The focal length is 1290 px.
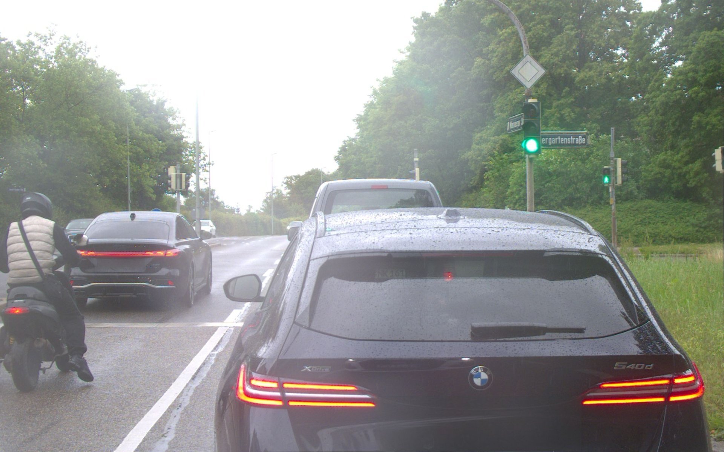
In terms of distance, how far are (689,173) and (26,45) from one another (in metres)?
39.8

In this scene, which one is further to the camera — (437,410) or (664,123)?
(664,123)

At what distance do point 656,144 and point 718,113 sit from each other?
18.5 feet

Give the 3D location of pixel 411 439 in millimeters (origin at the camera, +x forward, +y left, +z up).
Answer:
(4089, -166, -686)

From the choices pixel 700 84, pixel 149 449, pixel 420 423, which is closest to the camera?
pixel 420 423

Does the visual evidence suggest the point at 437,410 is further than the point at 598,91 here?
No

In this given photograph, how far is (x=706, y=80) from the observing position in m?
48.6

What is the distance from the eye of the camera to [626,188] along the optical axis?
138ft

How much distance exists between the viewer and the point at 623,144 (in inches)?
2051

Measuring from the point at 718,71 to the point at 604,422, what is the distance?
45.5 m

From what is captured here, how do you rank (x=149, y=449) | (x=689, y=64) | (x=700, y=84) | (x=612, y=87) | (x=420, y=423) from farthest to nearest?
(x=612, y=87)
(x=689, y=64)
(x=700, y=84)
(x=149, y=449)
(x=420, y=423)

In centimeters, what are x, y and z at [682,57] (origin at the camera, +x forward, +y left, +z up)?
(5317, -1329, 673)

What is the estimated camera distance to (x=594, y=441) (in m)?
4.36

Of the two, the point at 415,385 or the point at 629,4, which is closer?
the point at 415,385

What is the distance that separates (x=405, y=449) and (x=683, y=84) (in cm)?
4731

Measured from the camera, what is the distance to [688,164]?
4886 centimetres

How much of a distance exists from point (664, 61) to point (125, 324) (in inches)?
1789

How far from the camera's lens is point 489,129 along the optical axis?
63.6 m

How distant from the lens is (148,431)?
8.87m

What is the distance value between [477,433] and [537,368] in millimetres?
290

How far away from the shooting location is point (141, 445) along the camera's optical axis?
8.35 m

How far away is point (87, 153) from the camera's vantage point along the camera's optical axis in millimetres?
78879

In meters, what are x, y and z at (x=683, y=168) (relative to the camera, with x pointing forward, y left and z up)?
(49.19, -12.31, 2.01)
